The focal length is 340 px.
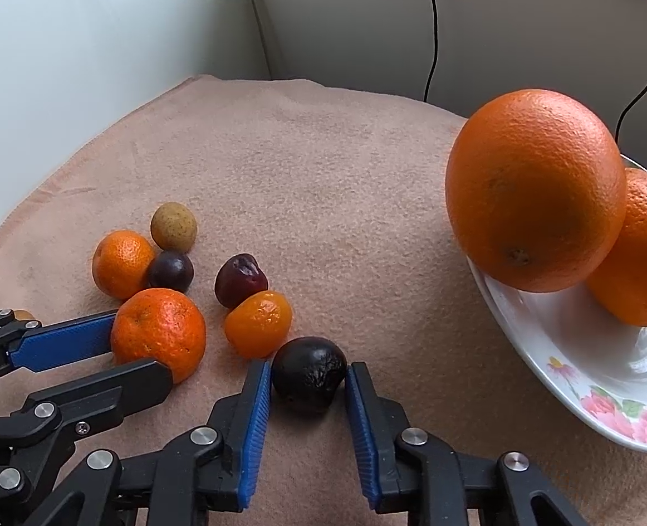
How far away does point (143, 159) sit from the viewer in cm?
25.8

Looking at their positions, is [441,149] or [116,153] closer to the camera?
[441,149]

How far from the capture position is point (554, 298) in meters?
0.13

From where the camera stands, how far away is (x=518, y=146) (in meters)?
0.08

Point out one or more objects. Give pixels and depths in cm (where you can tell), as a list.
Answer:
- large orange [533,192]: 7.5 cm
- white flowered plate [636,379]
- dark wrinkled plum [309,373]: 11.0 cm

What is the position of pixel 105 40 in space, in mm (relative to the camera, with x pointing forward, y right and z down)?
(255, -228, -246)

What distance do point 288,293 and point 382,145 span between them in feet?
0.41

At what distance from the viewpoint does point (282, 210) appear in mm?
189

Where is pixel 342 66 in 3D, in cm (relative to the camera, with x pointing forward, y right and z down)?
(41.1, 2.9, -26.7)

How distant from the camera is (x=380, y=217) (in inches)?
6.91

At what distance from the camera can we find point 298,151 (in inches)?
8.77

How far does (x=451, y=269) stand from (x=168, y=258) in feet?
0.44

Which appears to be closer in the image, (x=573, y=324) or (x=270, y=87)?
(x=573, y=324)

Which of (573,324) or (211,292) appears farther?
(211,292)

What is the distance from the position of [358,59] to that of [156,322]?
0.41m

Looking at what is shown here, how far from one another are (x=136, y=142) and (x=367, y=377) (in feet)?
1.00

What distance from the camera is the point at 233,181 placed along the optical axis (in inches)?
8.49

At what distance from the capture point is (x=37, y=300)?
0.17m
